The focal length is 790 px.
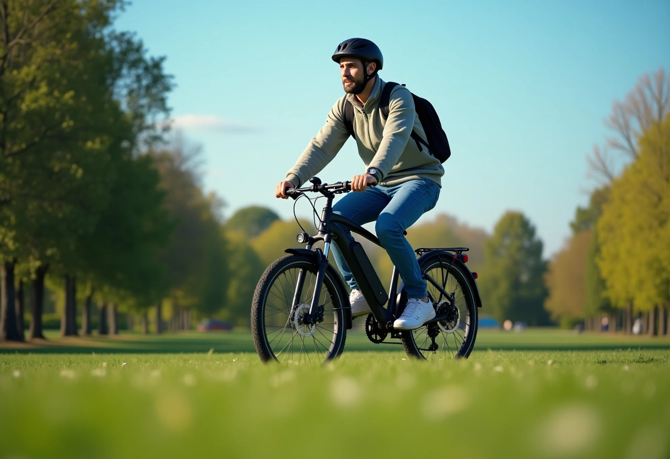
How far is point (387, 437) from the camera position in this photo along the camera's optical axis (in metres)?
2.45

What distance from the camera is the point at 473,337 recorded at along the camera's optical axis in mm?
7488

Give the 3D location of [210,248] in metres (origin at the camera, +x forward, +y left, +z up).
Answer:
(56.16, 8.85, -1.35)

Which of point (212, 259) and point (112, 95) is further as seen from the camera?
point (212, 259)

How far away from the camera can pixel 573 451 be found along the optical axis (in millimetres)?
2242

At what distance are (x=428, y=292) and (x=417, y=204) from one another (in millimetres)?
887

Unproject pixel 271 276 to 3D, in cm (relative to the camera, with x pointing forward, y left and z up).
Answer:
(578, 47, -34)

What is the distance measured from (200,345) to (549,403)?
26.5 m

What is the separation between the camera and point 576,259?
75.9m

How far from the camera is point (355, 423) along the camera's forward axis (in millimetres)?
2580

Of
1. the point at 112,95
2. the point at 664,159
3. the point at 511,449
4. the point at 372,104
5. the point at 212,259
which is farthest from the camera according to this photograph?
the point at 212,259

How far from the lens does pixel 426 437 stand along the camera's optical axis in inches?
95.1

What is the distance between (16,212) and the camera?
22.5m

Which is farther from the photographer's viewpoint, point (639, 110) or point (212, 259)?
point (212, 259)

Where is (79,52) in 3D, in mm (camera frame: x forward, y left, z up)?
(26266, 8527, 5883)

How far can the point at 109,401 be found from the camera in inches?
119

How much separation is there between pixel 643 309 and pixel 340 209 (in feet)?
124

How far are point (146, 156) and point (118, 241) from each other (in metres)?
5.18

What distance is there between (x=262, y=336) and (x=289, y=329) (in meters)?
0.35

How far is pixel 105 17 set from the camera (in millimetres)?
27359

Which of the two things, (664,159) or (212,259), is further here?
(212,259)

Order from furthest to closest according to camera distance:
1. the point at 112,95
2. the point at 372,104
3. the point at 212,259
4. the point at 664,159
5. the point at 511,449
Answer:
the point at 212,259 > the point at 664,159 > the point at 112,95 > the point at 372,104 > the point at 511,449

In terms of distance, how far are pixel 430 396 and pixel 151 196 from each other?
31.4m
